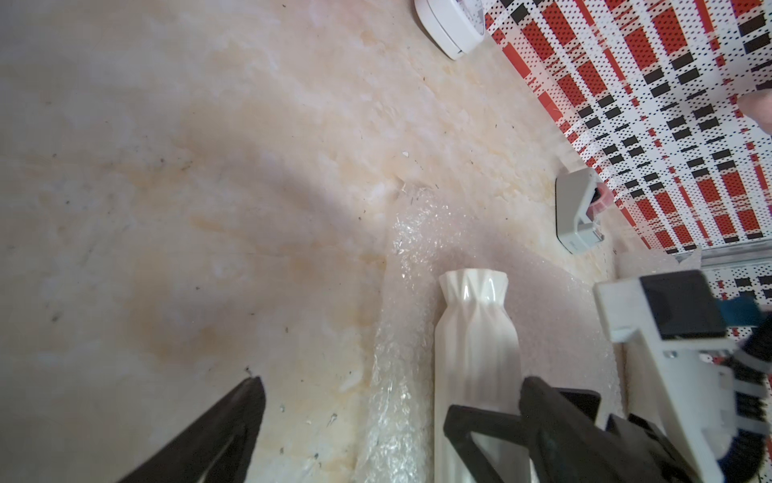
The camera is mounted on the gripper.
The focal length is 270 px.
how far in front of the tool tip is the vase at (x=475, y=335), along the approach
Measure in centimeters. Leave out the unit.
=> 7.5
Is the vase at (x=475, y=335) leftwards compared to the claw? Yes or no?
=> no
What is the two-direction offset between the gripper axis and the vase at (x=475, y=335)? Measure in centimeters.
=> right by 5.8, then down by 5.0
